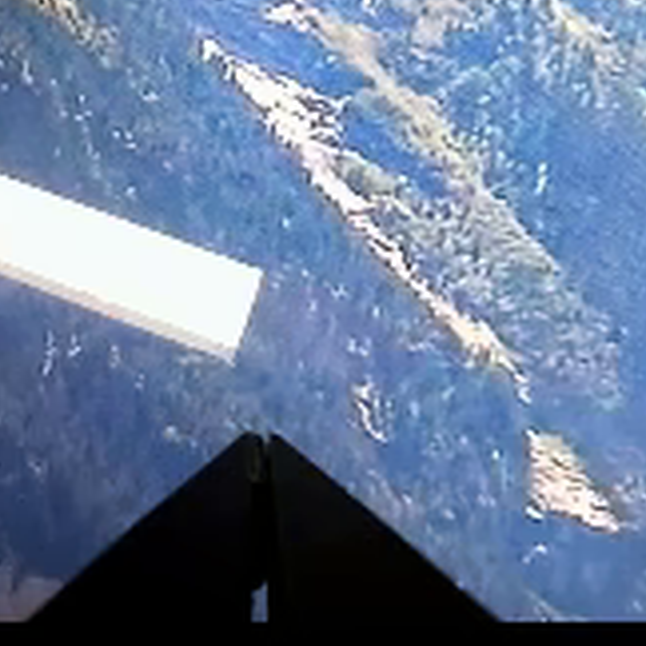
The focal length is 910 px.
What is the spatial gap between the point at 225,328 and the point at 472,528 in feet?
0.367

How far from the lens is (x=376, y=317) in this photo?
320 mm

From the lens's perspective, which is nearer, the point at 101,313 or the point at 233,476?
the point at 233,476

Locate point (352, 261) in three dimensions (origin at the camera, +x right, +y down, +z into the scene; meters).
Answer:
(0.010, -0.021, 0.318)

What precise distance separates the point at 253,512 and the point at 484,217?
17.8cm

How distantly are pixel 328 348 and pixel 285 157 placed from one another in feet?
0.224

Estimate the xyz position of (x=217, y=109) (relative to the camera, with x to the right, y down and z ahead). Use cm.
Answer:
(-3.7, -7.4, 31.7)

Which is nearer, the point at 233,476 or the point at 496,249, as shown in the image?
the point at 233,476

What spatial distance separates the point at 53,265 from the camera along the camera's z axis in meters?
0.319

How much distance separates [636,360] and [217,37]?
0.181 meters

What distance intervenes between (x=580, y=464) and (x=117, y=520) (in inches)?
6.42

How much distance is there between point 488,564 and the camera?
328 mm

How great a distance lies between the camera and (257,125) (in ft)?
1.039

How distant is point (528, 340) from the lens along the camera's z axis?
32.0cm

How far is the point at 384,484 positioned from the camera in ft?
1.074

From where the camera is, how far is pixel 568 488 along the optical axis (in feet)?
1.061

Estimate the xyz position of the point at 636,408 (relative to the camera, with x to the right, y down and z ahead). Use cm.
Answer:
(10.6, 2.9, 32.1)

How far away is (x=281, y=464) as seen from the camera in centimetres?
17.5

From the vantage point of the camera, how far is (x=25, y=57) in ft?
1.050

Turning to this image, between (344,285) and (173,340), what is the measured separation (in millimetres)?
63
